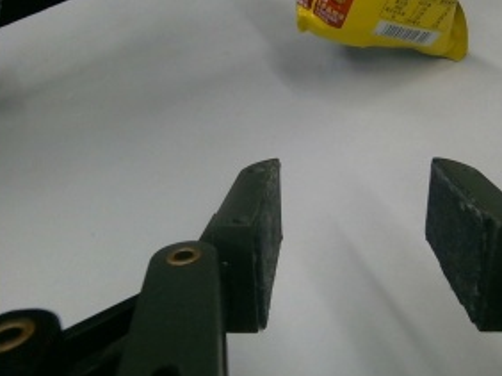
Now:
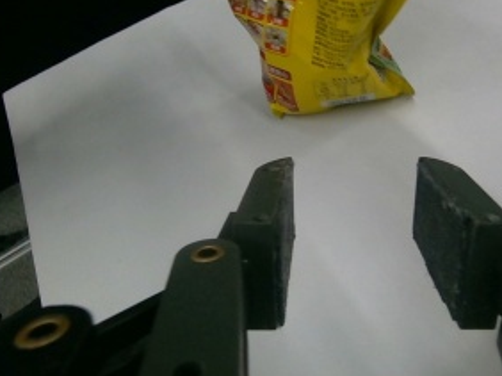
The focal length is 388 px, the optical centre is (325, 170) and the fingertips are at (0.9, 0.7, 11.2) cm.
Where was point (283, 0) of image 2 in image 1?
out of view
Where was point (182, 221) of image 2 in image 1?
[173, 203]
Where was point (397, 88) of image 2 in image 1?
[452, 43]
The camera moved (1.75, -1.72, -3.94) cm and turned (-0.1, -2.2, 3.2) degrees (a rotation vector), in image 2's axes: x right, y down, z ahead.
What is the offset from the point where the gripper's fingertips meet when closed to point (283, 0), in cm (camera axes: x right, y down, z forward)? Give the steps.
In image 1: out of view, so can't triangulate
Estimated depth ≈ 20.4 cm
Right of the camera = (x - centre x) * depth / focal length = (283 - 325) * 20.4 / 388 = -2.2 cm
Down from the camera = (y - centre y) * depth / focal length = (0 - 170) * 20.4 / 388 = -8.9 cm
Offset = (right, down, depth) - fingertips = (-2.2, -8.9, 20.4) - (0.9, 0.7, 11.2) = (-3.1, -9.6, 9.2) cm
Would closing now pinch that exact spot? no
